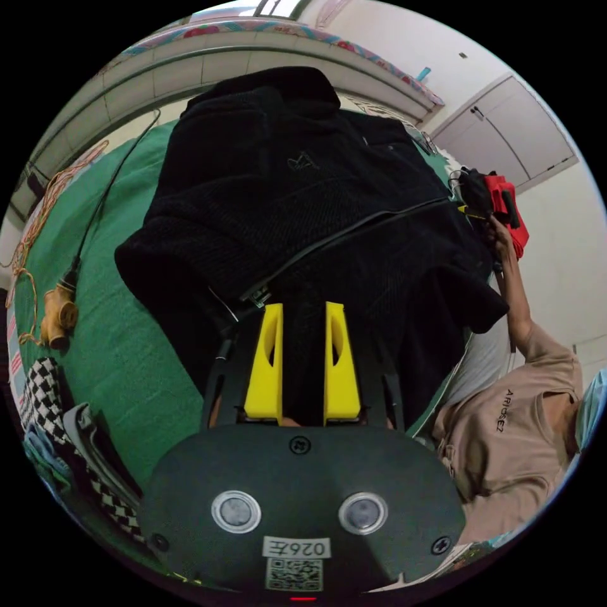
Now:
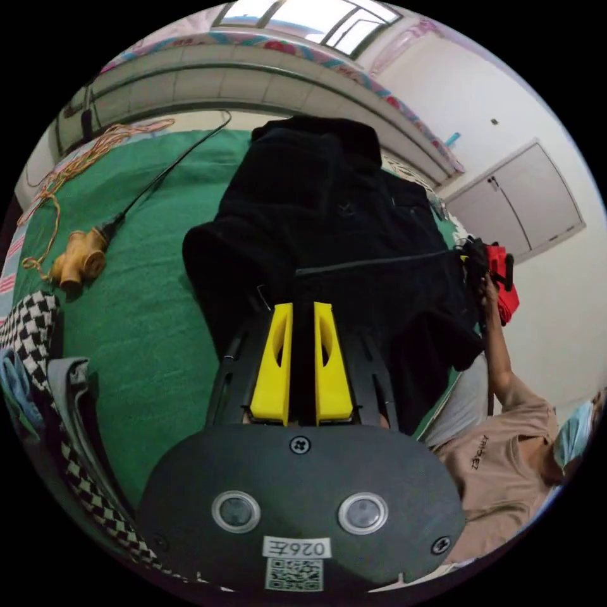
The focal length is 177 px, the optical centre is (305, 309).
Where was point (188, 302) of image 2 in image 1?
[147, 322]
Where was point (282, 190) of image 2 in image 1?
[208, 167]
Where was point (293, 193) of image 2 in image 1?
[221, 164]
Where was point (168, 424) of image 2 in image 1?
[167, 441]
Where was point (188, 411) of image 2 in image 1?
[179, 426]
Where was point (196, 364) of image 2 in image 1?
[171, 381]
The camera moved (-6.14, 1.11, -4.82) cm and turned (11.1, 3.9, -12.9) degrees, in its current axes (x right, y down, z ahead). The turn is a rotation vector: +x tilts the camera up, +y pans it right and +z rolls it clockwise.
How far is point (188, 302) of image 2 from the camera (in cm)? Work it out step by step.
Match in image 1: (147, 322)
Lens distortion: too large to triangulate
Depth ~ 20.6 cm
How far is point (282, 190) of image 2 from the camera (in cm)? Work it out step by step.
Match in image 1: (208, 167)
Lens distortion: too large to triangulate
Depth ~ 24.2 cm
